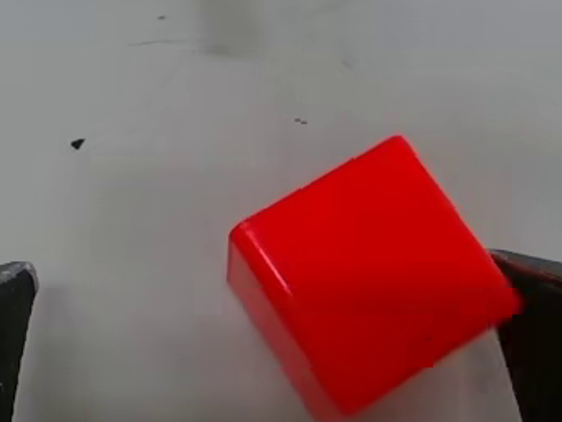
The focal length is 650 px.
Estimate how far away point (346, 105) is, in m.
0.123
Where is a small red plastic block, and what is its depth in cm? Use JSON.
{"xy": [362, 275], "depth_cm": 8.4}
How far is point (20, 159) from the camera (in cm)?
12.1
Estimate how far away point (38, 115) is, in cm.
12.4
